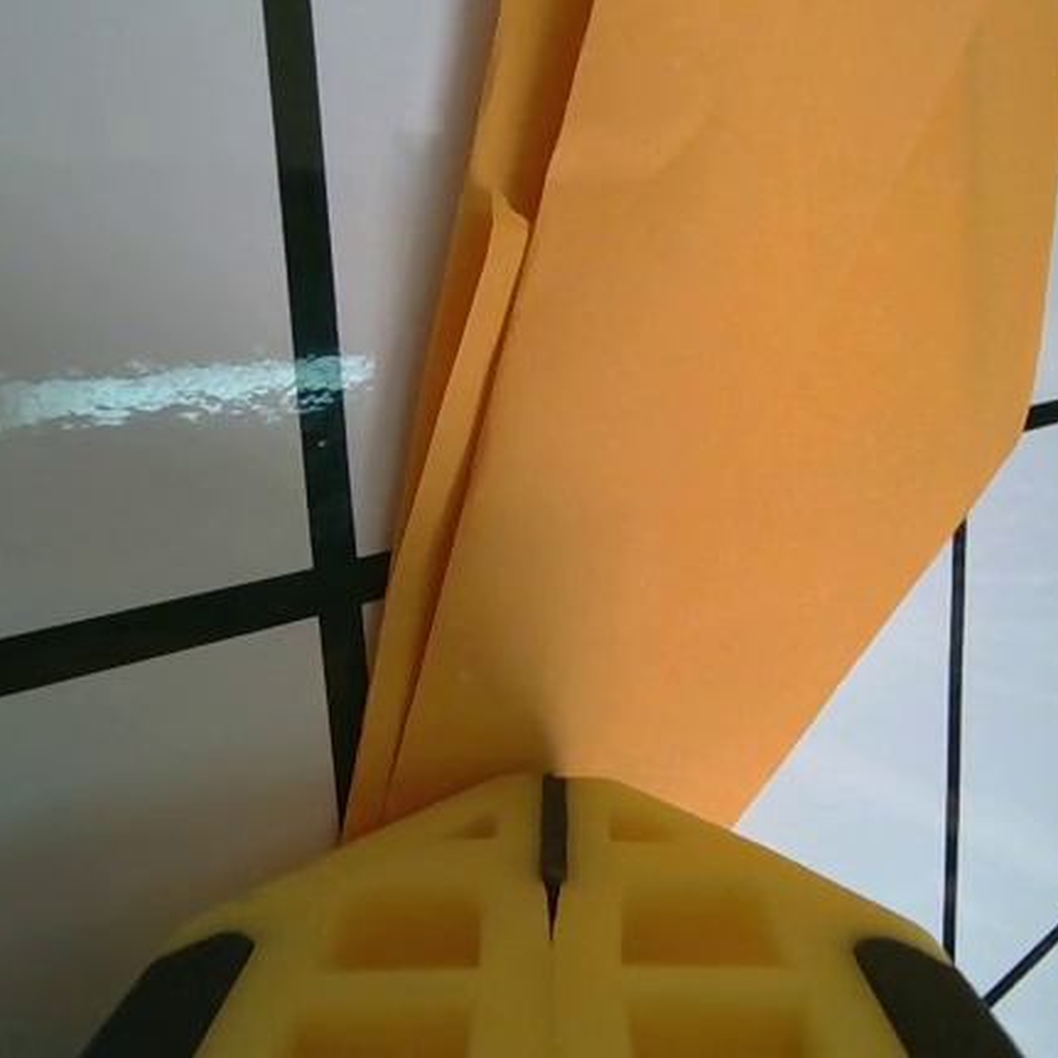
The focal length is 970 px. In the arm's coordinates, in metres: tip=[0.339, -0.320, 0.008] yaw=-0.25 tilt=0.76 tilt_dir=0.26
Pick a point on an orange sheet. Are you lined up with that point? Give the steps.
Orange sheet: at (735, 332)
Spot straight below the gripper: (530, 816)
Error right in the image ≈ 0.024 m
Error up in the image ≈ 0.047 m
Image right, in the arm's axes = (cos(yaw), sin(yaw)) = (cos(-0.25), sin(-0.25)) = (0.969, -0.247)
Image up, in the arm's axes = (-sin(yaw), cos(yaw)) = (0.247, 0.969)
Move = error right · image right + error up · image up = 0.024 · (0.969, -0.247) + 0.047 · (0.247, 0.969) = (0.035, 0.040) m
Goal = tip + move = (0.339, -0.320) + (0.035, 0.040) = (0.374, -0.280) m
Length of the move = √(0.035² + 0.040²) = 0.053 m
Lined up (within 0.02 m)? 0.053 ≥ 0.02, so no
